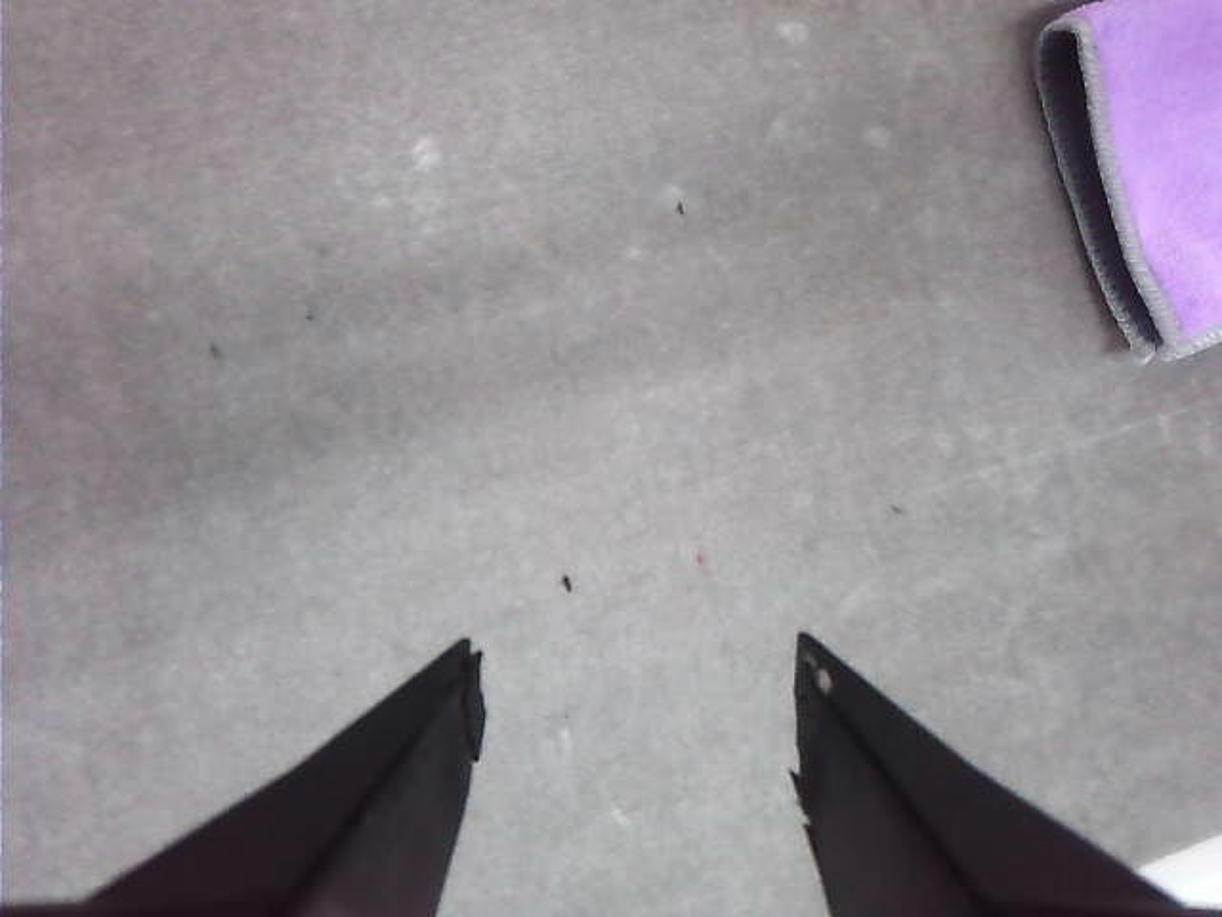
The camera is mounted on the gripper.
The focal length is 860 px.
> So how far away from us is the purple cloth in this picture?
0.286 m.
